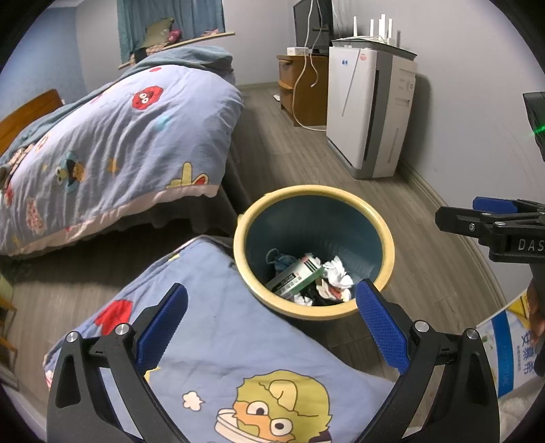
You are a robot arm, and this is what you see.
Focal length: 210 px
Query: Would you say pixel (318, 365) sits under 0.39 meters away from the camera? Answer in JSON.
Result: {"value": true}
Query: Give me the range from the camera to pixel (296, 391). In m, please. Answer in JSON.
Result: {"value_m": 0.196}
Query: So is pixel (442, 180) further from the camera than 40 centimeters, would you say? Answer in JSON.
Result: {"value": true}
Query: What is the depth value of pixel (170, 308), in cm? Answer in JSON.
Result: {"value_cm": 8.7}
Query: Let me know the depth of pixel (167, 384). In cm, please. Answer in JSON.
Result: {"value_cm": 20.0}
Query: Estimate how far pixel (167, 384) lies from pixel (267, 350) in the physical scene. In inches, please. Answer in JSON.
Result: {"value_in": 6.1}
